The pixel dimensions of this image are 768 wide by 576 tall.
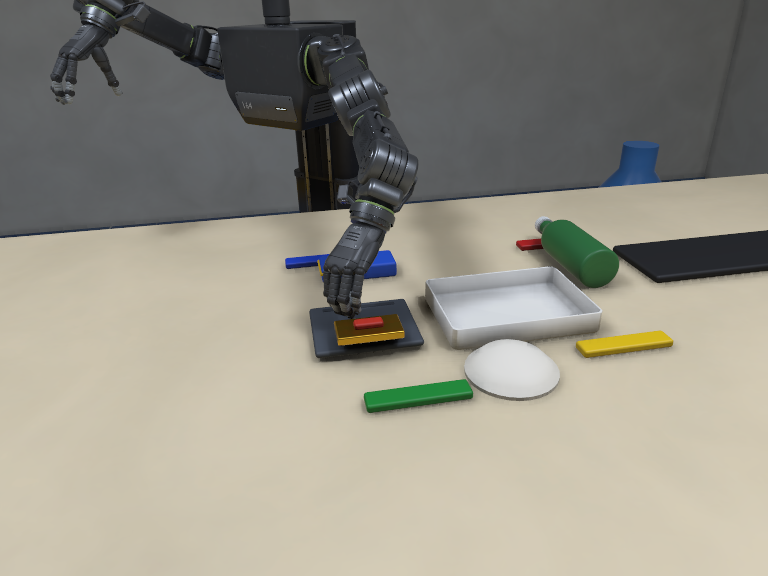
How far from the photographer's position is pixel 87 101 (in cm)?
352.1

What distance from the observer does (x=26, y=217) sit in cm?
375.5

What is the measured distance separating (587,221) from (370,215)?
627 mm

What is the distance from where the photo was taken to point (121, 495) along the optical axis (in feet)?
1.854

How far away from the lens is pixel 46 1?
3257mm

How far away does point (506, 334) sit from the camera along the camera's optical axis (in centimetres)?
78.2

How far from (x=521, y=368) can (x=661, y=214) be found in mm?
744

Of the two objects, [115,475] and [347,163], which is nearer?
[115,475]

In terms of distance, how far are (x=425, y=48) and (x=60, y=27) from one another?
2.202 metres

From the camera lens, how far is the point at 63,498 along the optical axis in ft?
1.849

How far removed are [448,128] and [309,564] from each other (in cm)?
381.2

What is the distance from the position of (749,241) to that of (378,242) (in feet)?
2.414

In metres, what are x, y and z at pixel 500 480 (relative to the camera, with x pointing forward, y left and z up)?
(0.570, -0.117, -0.193)

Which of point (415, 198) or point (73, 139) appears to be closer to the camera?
point (73, 139)

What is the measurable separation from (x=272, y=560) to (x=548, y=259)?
0.737 m

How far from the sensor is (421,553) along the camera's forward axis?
19.59 inches

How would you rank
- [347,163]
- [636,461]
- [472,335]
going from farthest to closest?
[347,163], [472,335], [636,461]

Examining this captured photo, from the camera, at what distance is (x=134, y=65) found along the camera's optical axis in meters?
3.481

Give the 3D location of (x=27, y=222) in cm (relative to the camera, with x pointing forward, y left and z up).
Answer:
(377.0, 235.8, 43.3)

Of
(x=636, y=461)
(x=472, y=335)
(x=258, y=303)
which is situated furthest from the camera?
(x=258, y=303)

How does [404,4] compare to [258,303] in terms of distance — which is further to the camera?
[404,4]

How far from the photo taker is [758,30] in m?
3.915

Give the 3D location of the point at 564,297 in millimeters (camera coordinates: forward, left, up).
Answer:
(902, -286, -15)
